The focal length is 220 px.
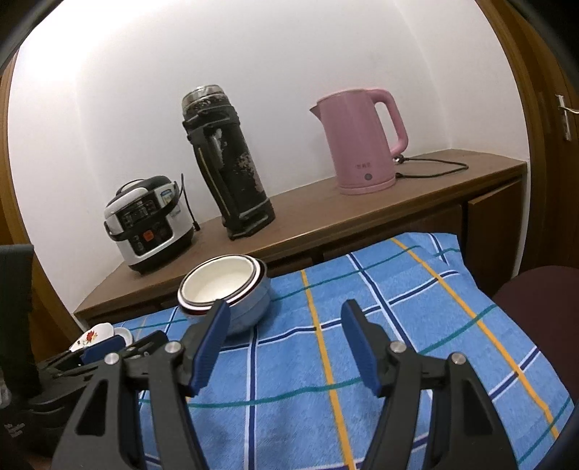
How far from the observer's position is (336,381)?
0.17m

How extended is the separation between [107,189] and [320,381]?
3.161 ft

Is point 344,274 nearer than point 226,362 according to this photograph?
No

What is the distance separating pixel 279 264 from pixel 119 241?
380 mm

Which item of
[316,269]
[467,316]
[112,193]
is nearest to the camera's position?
[467,316]

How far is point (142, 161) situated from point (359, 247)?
0.77 metres

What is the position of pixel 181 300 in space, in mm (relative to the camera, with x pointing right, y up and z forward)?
(-129, -68, 255)

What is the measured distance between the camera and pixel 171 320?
335mm

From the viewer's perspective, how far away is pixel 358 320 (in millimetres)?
95

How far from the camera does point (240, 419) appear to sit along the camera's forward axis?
6.13 inches

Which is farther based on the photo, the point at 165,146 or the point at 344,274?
the point at 165,146

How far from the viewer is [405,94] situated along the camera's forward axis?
0.57 metres

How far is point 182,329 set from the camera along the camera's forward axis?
0.994ft

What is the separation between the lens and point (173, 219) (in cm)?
47.0

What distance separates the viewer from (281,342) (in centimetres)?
23.1

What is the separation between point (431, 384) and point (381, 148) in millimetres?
465

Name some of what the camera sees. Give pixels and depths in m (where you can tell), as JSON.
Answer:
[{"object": "plates", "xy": [96, 336]}, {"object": "cloth", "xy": [365, 305]}, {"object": "counter", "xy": [325, 213], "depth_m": 0.414}, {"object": "bowls", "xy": [226, 285], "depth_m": 0.311}, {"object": "cooker", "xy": [148, 223], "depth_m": 0.427}]

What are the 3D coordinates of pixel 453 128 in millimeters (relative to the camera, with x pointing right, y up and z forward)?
(674, 468, 581)
